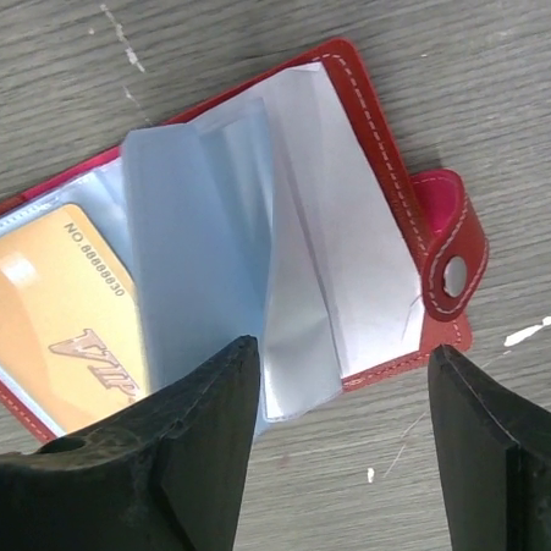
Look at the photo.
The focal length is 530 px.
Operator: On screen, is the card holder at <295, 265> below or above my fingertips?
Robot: above
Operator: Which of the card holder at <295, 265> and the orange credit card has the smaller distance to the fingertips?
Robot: the card holder
